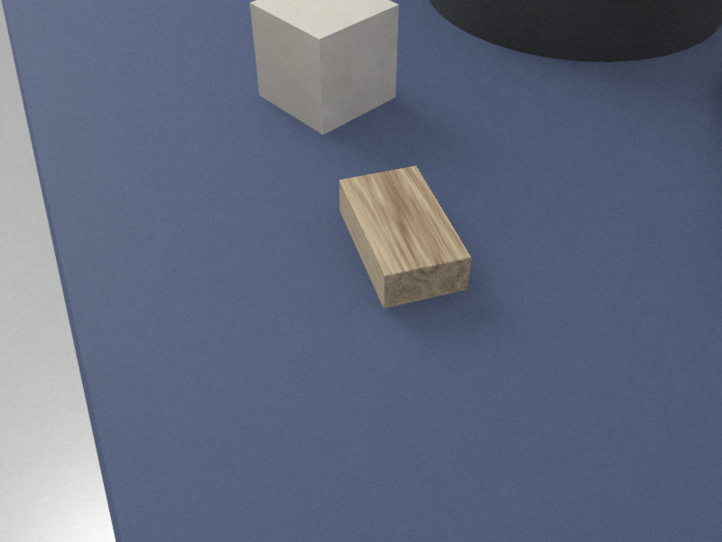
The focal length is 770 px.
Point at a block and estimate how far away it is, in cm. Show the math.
Pixel: (403, 237)
Edge pixels: (359, 254), (445, 216)
Apparent size = sqrt((445 - 359)**2 + (254 - 216)**2) = 94 px
Real size ~ 3.8 cm
Depth = focal length * real size / apparent size = 770 * 3.8 / 94 = 31.1 cm
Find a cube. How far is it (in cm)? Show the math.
Pixel: (326, 57)
Edge pixels: (256, 67), (395, 67)
Apparent size = 395 - 256 = 139 px
Real size ~ 7.2 cm
Depth = focal length * real size / apparent size = 770 * 7.2 / 139 = 39.9 cm
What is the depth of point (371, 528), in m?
0.237
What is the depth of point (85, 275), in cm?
31.7
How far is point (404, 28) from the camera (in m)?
0.473
